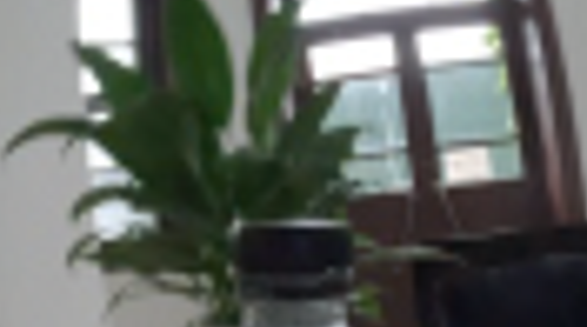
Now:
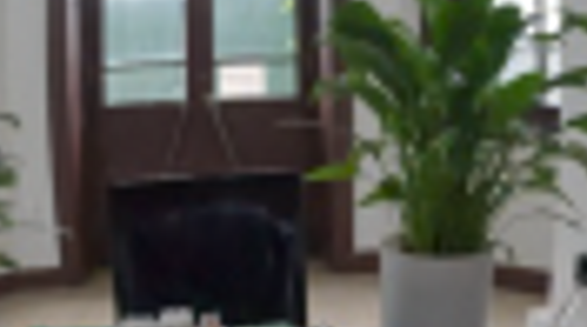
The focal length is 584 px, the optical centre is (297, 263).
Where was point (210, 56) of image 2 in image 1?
[431, 143]
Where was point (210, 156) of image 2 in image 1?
[441, 245]
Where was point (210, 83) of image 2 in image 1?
[435, 170]
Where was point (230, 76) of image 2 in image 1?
[454, 162]
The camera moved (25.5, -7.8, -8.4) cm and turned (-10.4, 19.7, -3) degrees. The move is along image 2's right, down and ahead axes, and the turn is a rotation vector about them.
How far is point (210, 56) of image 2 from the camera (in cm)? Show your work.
Match in image 1: (431, 143)
Lens distortion: too large to triangulate
Depth by eye ≈ 380.8 cm
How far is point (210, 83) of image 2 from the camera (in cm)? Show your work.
Match in image 1: (435, 170)
Lens distortion: too large to triangulate
Depth by eye ≈ 385.5 cm
